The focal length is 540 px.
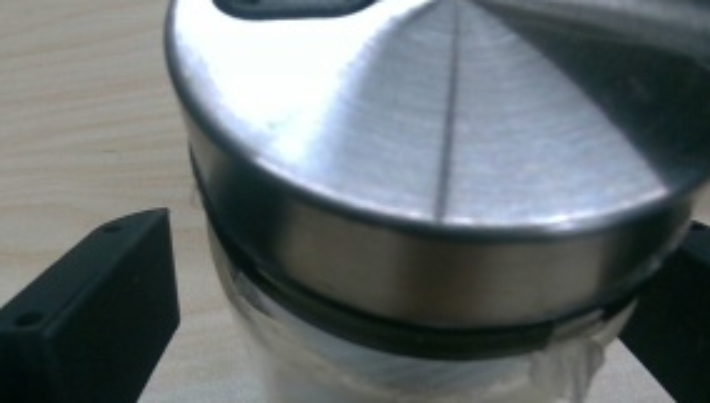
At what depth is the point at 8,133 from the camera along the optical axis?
184 millimetres

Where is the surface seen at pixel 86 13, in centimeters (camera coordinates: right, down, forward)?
(-11.3, -7.9, 22.5)

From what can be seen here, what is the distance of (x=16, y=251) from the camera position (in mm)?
158

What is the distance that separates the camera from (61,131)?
18.5 centimetres

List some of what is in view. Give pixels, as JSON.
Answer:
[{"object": "steel-lidded jar", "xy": [458, 143]}]

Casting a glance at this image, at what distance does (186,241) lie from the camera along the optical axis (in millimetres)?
161

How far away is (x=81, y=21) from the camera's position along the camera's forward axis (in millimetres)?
222

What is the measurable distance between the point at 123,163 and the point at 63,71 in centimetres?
5.7

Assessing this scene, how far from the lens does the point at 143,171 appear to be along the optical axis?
6.92 inches

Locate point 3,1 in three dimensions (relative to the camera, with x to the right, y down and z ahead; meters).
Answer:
(-0.151, -0.086, 0.229)

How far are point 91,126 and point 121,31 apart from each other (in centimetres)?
5.3

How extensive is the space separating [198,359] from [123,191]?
63 mm

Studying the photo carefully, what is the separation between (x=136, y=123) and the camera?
188 mm

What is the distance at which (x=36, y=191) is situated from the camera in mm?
171
